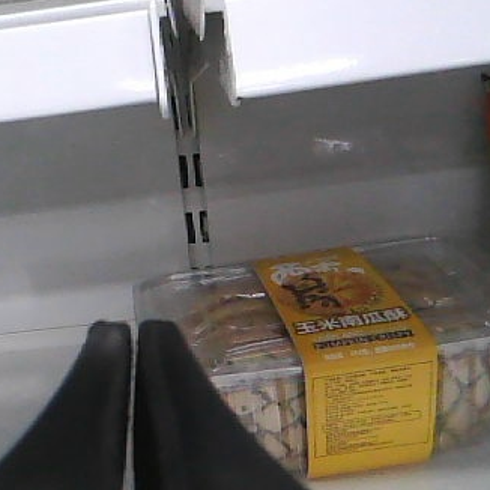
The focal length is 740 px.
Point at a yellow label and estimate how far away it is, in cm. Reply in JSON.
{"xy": [329, 349], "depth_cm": 43.3}
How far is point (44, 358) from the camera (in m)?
0.652
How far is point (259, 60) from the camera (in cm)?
22.5
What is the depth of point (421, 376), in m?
0.442
